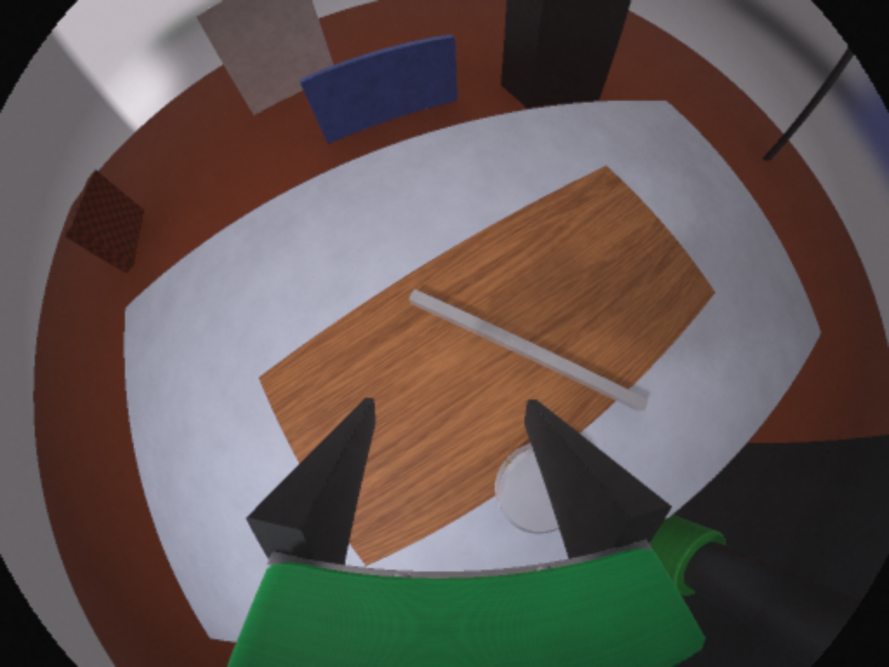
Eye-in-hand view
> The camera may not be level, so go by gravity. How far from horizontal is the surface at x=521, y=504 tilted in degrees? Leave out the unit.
0
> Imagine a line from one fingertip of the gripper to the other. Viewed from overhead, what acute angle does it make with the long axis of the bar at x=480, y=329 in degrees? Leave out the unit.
26
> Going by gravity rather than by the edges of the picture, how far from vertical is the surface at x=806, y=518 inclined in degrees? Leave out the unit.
0
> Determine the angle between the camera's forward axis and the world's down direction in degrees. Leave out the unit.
15
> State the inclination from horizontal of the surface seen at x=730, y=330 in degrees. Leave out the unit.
0
